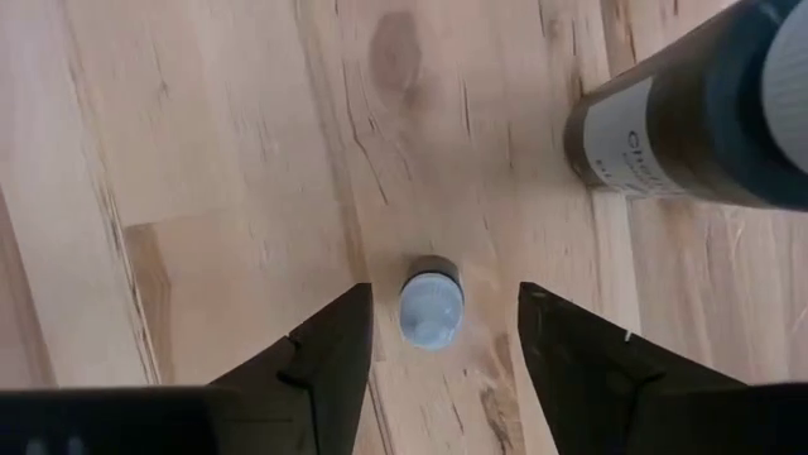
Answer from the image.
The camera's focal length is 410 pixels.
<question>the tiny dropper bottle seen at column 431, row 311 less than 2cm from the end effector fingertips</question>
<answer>Yes</answer>
